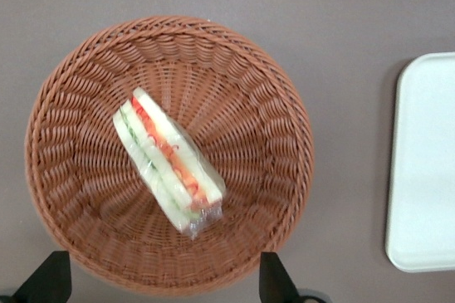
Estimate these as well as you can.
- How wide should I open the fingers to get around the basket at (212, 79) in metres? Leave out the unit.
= 0.287
